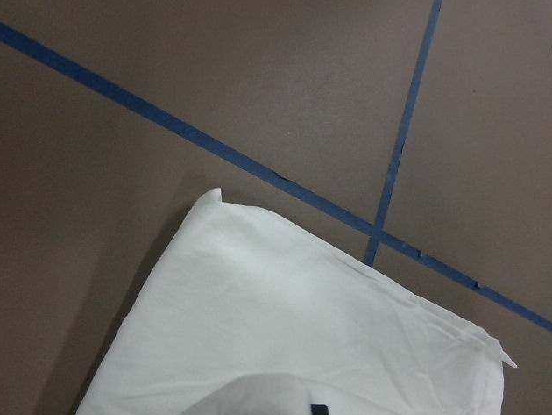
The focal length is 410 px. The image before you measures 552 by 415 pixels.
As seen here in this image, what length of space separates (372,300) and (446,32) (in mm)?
275

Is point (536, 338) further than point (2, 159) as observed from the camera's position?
Yes

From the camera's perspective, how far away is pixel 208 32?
28.2 centimetres

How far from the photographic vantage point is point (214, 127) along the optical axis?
27.7 cm

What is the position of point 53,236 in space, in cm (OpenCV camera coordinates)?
(-12.4, 1.6, 22.6)

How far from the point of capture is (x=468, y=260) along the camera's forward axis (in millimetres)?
378

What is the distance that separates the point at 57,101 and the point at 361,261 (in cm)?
23.6

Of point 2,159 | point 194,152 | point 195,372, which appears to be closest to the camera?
point 2,159

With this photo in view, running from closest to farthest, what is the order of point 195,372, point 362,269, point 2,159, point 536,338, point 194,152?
point 2,159 → point 195,372 → point 194,152 → point 362,269 → point 536,338

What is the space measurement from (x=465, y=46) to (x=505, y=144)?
0.107 meters

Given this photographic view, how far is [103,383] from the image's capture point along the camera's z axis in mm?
226

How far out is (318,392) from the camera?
28.0 centimetres

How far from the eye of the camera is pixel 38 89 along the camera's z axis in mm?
231

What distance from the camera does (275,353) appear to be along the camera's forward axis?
27.3 centimetres

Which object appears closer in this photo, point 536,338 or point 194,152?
point 194,152

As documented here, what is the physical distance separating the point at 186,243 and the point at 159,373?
0.253ft

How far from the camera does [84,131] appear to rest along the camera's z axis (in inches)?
9.41

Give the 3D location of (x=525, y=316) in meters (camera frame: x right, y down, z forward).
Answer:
(0.250, 0.109, 0.407)

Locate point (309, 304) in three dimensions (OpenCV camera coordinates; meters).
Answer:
(0.024, 0.068, 0.286)

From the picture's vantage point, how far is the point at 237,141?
0.929ft

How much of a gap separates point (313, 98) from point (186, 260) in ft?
0.520

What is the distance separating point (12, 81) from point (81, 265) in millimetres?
109

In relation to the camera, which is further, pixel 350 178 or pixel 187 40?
pixel 350 178
